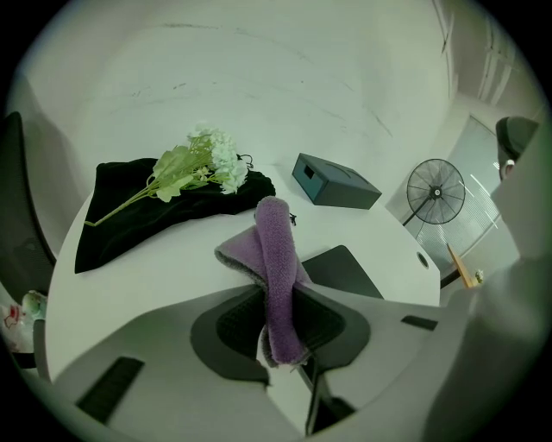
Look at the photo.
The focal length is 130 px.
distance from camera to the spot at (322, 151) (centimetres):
42.3
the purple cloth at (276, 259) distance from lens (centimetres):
9.4
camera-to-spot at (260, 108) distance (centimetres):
24.9
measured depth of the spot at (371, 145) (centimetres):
50.1
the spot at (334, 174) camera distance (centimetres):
28.1
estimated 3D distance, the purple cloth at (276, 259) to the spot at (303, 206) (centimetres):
19.4
